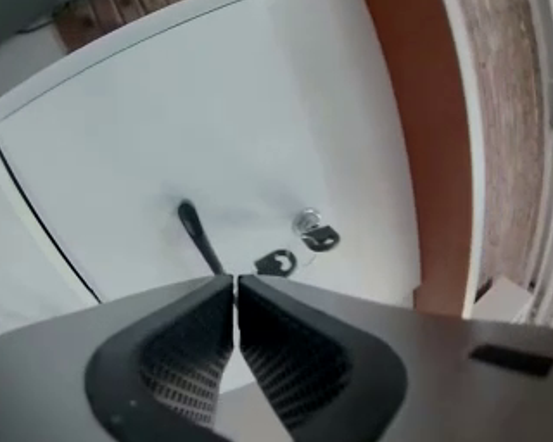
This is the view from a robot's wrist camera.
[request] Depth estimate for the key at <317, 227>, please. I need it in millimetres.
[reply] 192
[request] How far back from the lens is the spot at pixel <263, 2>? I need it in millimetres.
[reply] 113
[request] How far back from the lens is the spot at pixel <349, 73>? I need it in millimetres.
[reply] 149
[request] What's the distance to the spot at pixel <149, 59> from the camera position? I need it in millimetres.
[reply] 106
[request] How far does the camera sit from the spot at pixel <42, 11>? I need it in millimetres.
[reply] 309
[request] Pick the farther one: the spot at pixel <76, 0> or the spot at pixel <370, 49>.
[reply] spot at pixel <76, 0>
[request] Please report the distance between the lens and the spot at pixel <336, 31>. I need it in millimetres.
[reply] 134
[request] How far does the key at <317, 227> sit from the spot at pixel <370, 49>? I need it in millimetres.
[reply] 127
